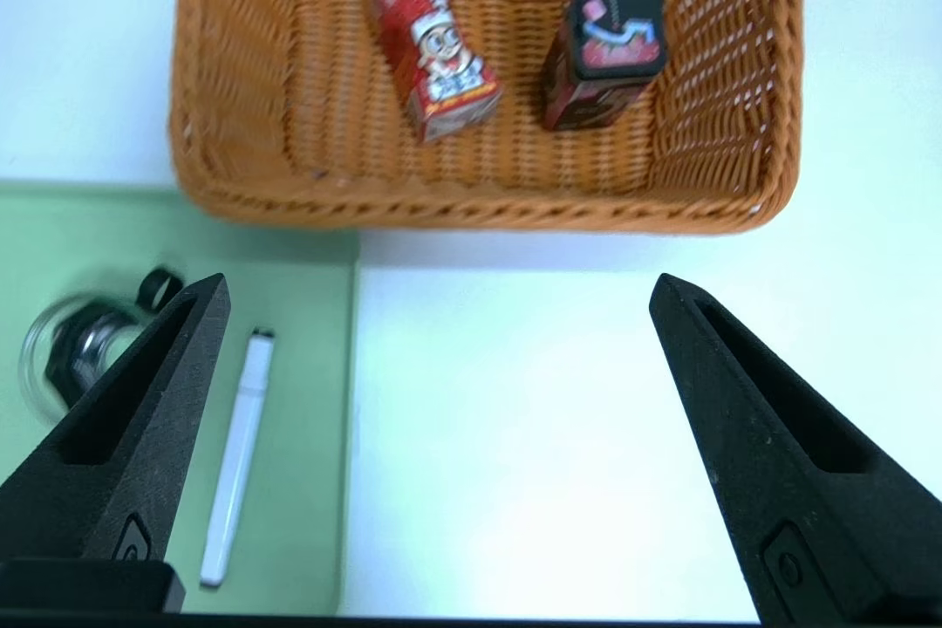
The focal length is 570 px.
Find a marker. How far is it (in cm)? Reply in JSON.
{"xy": [258, 354], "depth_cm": 33.0}
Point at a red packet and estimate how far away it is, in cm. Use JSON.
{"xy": [448, 85], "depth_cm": 30.1}
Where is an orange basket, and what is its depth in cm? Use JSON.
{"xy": [297, 153], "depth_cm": 34.2}
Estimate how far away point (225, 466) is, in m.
0.328
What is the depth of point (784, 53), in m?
0.260
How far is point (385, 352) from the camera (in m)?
0.346
